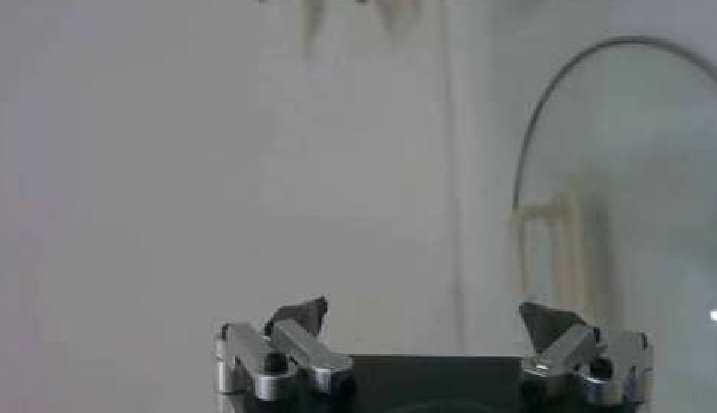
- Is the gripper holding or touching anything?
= No, it looks empty
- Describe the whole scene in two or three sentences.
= A robot gripper with two open metal fingers and dark tips reaches in from the bottom of the view. Ahead of it is a plain pale surface with a faint vertical line. On the right there is a rounded, shiny shape with a thin dark rim and a cream-coloured piece that looks like a handle.
- What's the distance from my viewpoint to the spot at [72, 51] in m? Roughly is fine. Number only.
= 0.59
- Who is nearer to the camera, the spot at [672, 241] or the spot at [108, 280]?
= spot at [672, 241]
- How far does the camera sit from the spot at [105, 2] in m? Roughly is fine. Number only.
= 0.59
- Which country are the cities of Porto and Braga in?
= Portugal
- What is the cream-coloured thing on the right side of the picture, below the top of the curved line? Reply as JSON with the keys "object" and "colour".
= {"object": "what looks like a handle", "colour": "cream"}
